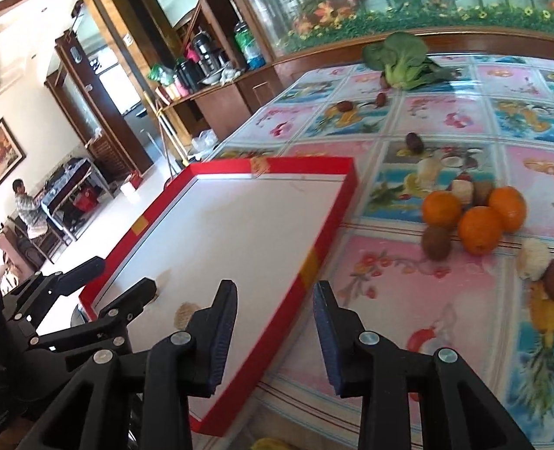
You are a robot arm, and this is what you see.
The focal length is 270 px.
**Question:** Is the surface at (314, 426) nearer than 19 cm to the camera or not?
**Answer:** Yep

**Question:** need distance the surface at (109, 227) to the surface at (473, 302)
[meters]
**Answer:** 3.077 m

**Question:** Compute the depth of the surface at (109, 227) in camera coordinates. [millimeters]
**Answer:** 2518 mm

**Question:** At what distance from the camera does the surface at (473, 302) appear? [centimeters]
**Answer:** 13.4 cm

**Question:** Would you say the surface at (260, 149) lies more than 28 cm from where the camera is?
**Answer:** Yep

